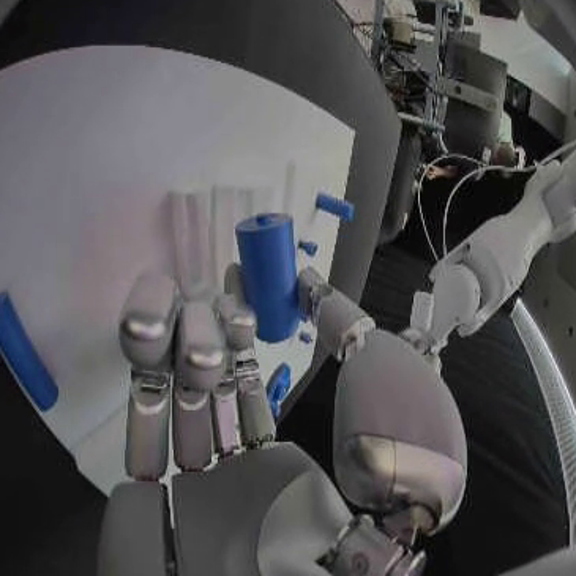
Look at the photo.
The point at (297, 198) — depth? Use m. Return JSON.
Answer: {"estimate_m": 0.206}
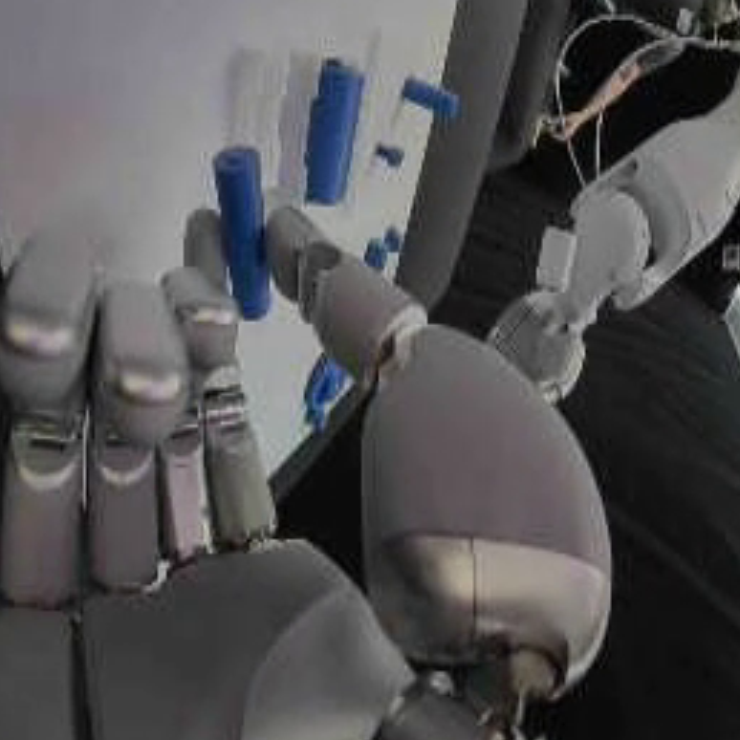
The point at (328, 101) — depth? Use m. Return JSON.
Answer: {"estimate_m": 0.164}
